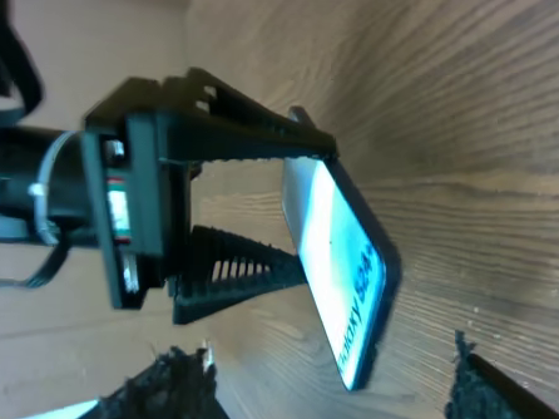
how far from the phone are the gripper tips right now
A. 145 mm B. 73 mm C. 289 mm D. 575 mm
B

